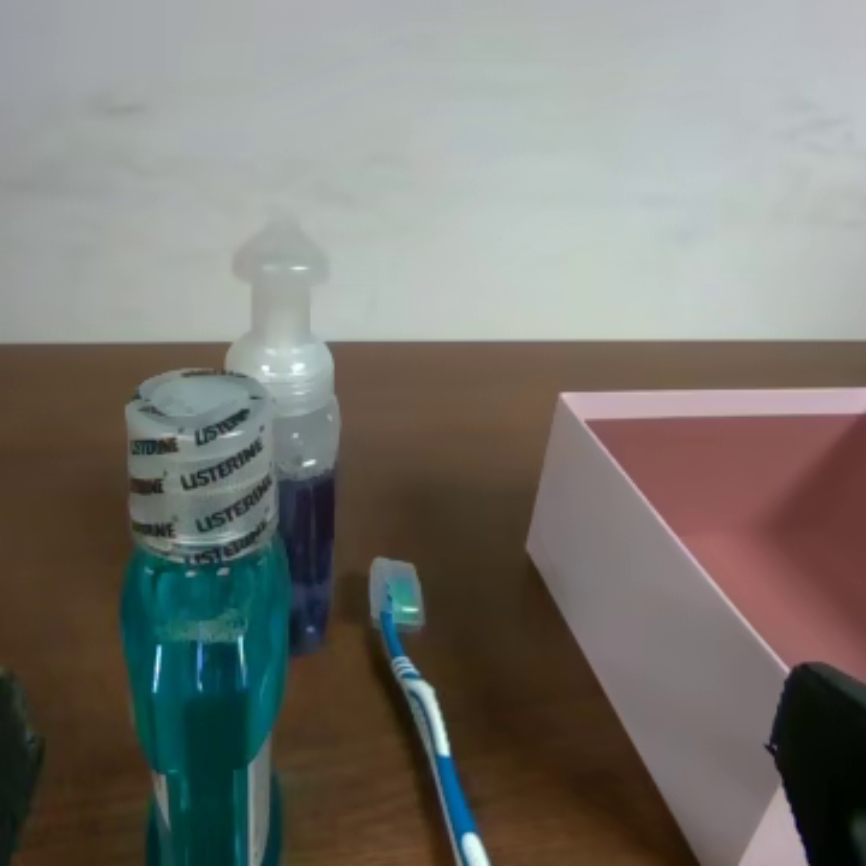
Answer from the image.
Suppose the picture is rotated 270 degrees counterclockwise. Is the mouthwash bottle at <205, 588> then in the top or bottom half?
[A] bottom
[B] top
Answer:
B
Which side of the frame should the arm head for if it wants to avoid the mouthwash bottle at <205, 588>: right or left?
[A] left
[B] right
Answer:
B
